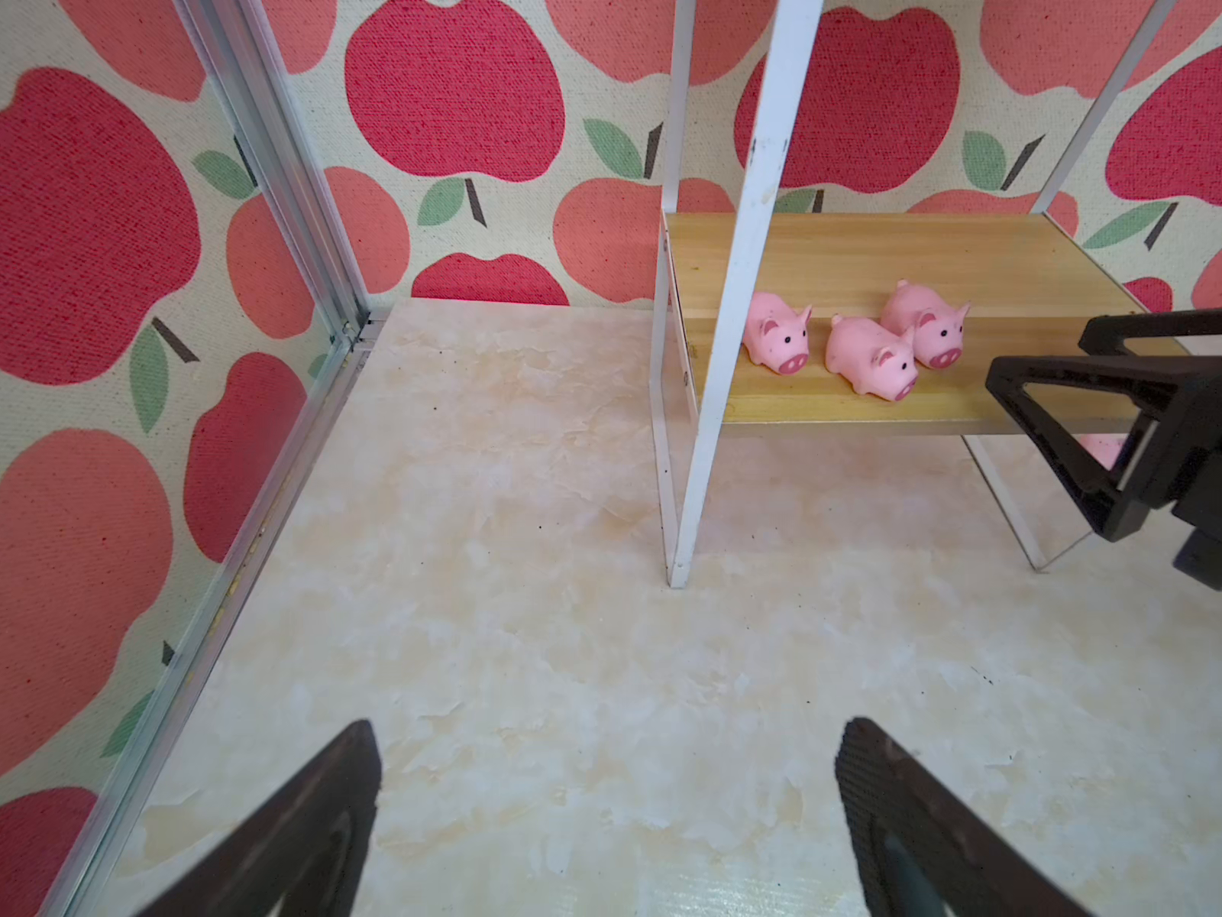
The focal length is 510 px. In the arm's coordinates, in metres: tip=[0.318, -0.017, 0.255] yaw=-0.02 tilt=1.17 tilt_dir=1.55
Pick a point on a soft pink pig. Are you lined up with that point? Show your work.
Soft pink pig: pixel (869, 354)
Going straight down, the gripper lands at: (607, 857)
Error right in the image ≈ 0.133 m
Error up in the image ≈ 0.179 m
Image right, in the arm's axes = (cos(yaw), sin(yaw)) = (cos(-0.02), sin(-0.02)) = (1.000, -0.020)
Image up, in the arm's axes = (-sin(yaw), cos(yaw)) = (0.020, 1.000)
Move = error right · image right + error up · image up = 0.133 · (1.000, -0.020) + 0.179 · (0.020, 1.000) = (0.137, 0.176) m
Target = tip + move = (0.318, -0.017) + (0.137, 0.176) = (0.455, 0.159) m
Length of the move = √(0.137² + 0.176²) = 0.223 m
Lined up (within 0.02 m)? 0.223 ≥ 0.02, so no
